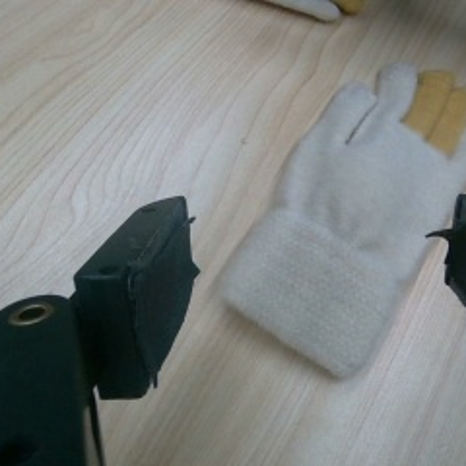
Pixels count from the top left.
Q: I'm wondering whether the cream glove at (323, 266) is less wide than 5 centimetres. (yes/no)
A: no
